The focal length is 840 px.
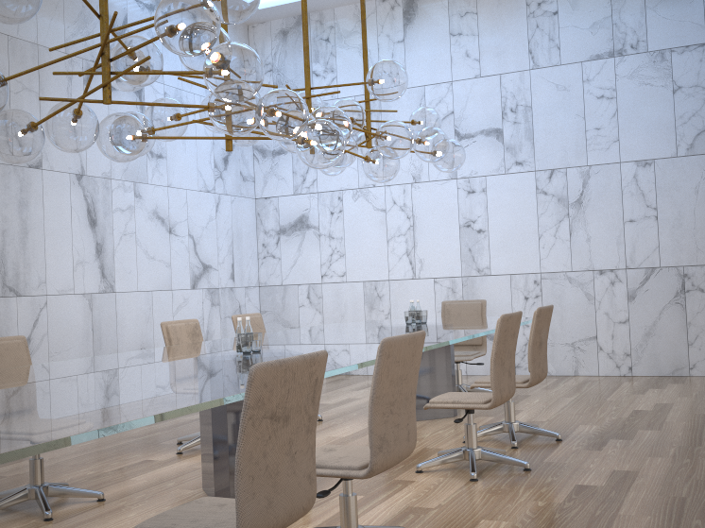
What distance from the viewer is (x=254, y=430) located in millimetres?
2554

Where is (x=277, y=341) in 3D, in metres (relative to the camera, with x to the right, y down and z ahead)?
(-0.54, 0.55, 6.01)

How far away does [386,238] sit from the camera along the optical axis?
36.3 feet

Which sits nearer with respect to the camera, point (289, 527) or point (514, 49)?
point (289, 527)

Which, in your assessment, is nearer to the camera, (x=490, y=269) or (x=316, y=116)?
(x=316, y=116)

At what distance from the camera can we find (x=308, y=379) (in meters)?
2.80

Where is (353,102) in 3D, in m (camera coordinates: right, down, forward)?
(0.01, -1.20, 6.22)

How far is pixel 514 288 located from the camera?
34.0 feet

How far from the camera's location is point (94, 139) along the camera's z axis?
453 cm

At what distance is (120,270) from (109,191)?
0.88 metres

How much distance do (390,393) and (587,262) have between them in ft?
22.9

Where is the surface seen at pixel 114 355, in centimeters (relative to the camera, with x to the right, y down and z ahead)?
(-151, 58, 534)

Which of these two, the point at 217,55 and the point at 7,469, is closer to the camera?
the point at 217,55

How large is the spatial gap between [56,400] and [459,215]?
797 cm

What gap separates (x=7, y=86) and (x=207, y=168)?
695 cm

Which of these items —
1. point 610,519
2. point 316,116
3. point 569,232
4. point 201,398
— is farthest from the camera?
point 569,232

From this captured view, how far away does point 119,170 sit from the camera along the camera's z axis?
368 inches

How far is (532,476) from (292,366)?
2.91 meters

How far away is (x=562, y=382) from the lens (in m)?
9.52

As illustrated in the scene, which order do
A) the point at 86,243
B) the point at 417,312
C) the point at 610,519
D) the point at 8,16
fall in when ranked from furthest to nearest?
the point at 86,243, the point at 417,312, the point at 610,519, the point at 8,16

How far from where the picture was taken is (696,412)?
7.11m

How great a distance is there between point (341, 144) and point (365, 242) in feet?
21.6

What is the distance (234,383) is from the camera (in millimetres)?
3414
